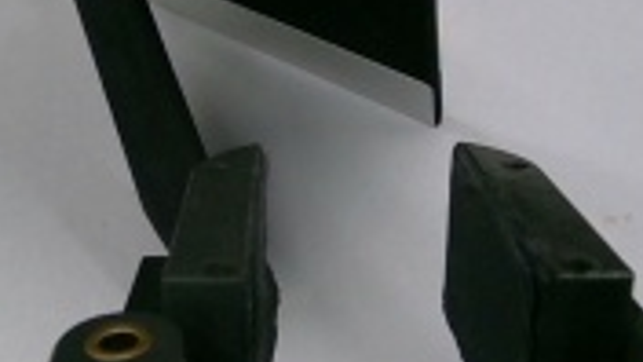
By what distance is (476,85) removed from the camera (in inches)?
10.01

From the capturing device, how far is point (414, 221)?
0.755ft

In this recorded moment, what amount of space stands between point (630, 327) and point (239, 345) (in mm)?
36

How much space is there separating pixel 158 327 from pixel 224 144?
17.6 centimetres

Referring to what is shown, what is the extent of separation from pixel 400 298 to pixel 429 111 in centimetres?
5.7

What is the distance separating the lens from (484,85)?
25.4 cm

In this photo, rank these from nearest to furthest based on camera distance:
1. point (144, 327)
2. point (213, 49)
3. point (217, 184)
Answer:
point (144, 327) < point (217, 184) < point (213, 49)

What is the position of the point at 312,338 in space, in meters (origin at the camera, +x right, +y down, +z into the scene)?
(-0.003, 0.042, 0.212)

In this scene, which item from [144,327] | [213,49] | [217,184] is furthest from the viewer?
[213,49]

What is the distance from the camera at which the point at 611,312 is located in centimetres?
7.4

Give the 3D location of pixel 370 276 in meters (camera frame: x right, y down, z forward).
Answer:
(0.013, 0.026, 0.221)

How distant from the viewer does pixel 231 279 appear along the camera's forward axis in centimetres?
7.3

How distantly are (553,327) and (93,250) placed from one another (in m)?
0.176

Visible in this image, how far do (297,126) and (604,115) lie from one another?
0.095 meters

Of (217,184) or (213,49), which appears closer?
(217,184)

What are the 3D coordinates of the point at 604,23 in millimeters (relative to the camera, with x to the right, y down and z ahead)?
(94, -53, 267)

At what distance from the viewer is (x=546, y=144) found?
243 millimetres

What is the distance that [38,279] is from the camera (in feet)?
0.731

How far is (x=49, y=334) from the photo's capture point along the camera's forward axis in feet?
0.703

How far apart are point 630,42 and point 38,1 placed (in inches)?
8.03

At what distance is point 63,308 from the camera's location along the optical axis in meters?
0.218
